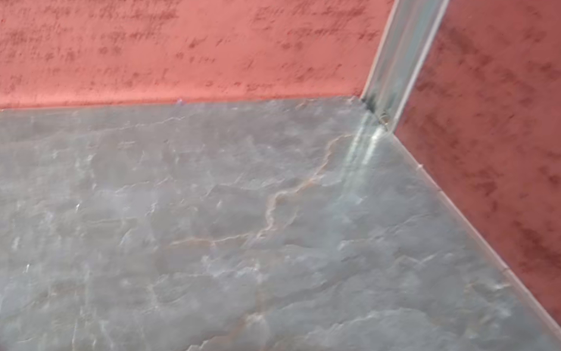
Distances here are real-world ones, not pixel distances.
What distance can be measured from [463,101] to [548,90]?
7.1cm

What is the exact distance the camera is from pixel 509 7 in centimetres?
40.1

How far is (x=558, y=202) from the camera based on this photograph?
0.36 meters

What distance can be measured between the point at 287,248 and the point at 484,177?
0.21 m

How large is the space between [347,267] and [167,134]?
0.20m

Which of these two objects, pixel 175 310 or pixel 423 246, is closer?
pixel 175 310

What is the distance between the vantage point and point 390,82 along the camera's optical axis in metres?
0.51

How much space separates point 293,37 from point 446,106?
16.1 centimetres

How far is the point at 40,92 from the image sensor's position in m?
0.39

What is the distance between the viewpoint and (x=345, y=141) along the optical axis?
41.9 centimetres

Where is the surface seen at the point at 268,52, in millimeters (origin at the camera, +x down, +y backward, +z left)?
(-123, -468, 18)

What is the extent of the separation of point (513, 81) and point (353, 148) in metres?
0.12

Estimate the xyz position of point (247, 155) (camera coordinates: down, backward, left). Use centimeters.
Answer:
(-1.7, -37.5, 3.3)

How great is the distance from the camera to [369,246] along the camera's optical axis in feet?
1.04

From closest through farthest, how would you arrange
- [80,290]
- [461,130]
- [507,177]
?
[80,290] < [507,177] < [461,130]

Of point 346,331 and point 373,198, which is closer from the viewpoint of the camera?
point 346,331

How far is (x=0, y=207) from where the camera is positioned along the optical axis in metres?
0.27

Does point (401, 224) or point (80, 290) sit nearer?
point (80, 290)

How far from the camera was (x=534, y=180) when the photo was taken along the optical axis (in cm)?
38.0

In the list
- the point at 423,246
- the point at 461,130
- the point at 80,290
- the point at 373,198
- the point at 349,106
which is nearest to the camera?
the point at 80,290

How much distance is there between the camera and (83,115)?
37.1 cm

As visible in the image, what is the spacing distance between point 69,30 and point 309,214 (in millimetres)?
284

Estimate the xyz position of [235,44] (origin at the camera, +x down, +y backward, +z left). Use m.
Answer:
(-0.128, -0.446, 0.052)
